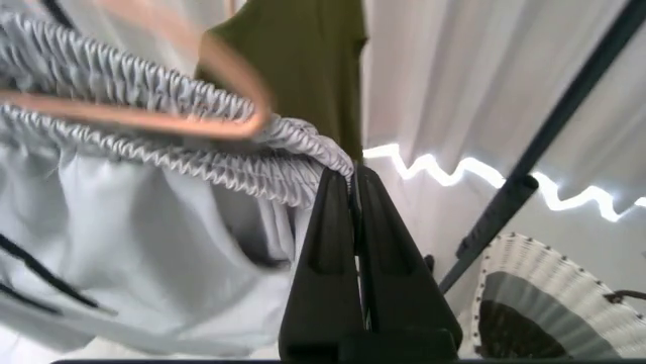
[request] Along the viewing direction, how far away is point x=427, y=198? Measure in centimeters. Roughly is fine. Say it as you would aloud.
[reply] one hundred twenty-nine centimetres
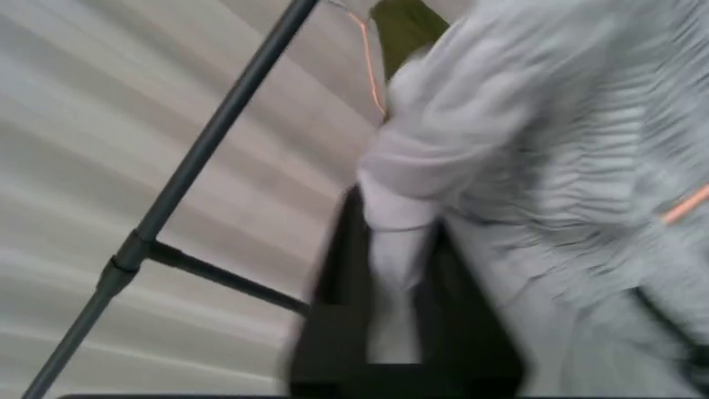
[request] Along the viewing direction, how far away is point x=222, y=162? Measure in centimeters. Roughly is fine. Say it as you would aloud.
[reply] one hundred four centimetres
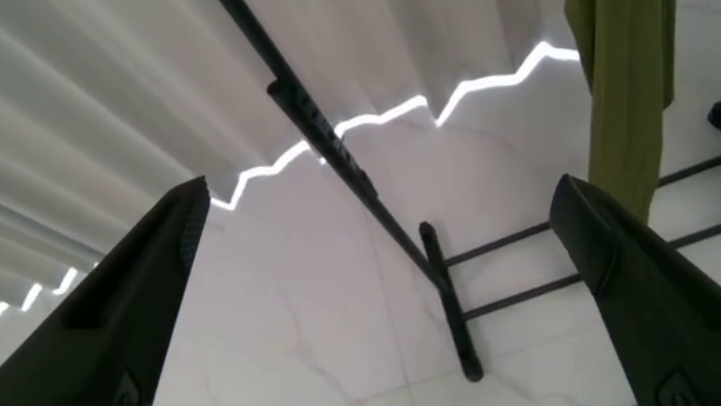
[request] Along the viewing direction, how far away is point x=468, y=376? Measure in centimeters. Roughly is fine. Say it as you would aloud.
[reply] ninety-nine centimetres
